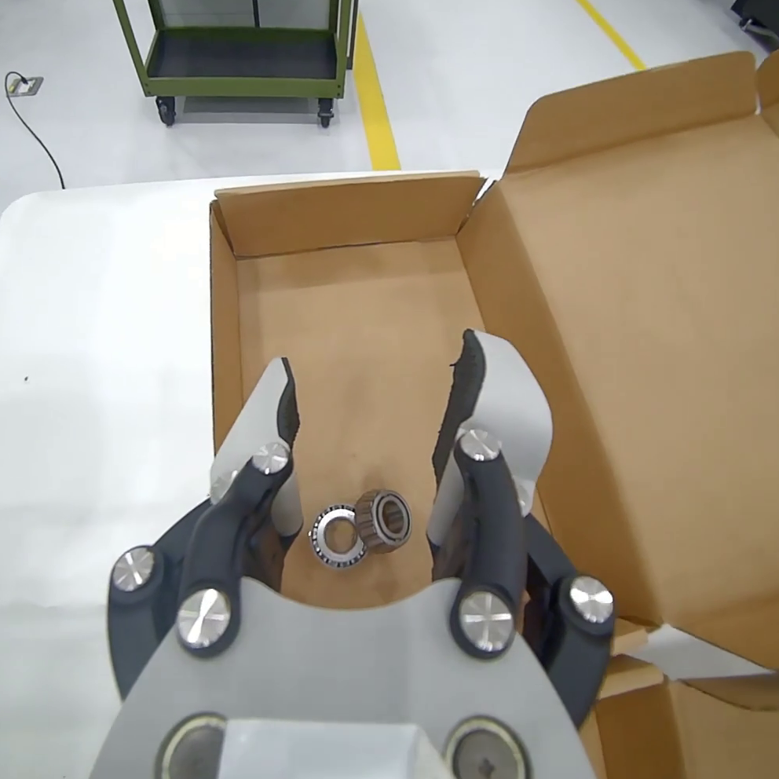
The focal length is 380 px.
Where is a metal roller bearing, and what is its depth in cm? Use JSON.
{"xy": [383, 513], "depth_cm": 22.5}
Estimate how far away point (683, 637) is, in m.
0.164
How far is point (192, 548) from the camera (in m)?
0.069
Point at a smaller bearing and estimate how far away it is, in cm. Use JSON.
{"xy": [334, 513], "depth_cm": 23.4}
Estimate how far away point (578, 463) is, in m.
0.219
